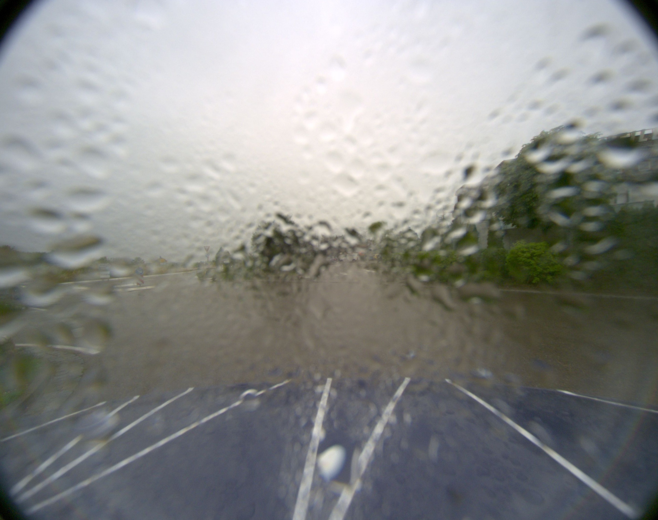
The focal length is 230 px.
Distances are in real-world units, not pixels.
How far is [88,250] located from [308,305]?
53.8m

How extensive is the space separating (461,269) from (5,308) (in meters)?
23.4

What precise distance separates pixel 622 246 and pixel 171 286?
26169 millimetres

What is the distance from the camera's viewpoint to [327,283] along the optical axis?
15.6m

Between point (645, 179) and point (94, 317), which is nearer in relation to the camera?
point (94, 317)

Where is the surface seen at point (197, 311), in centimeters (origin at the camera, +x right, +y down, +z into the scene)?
(-511, 189, 886)

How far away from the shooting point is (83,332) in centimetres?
703

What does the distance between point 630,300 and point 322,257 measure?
141 ft

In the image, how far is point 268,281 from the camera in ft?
63.4

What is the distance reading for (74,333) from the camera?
23.2ft

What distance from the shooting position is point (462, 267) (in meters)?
11.4

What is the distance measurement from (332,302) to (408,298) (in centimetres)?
289

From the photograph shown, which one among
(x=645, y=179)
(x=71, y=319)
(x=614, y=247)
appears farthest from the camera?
(x=645, y=179)

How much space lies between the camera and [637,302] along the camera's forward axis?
6714 millimetres

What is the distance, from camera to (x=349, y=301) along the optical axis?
8944 millimetres

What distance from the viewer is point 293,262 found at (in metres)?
28.7

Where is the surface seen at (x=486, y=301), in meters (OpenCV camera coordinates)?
(6.82, 1.71, 10.09)

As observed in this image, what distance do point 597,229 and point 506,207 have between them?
5328 mm

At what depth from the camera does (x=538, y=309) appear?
8.87 metres

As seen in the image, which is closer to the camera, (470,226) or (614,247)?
(614,247)

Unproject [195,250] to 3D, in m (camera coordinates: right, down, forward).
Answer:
(-16.39, -1.49, 28.17)

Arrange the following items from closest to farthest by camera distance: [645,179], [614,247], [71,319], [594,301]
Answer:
1. [594,301]
2. [614,247]
3. [71,319]
4. [645,179]

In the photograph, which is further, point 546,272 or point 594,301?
point 546,272
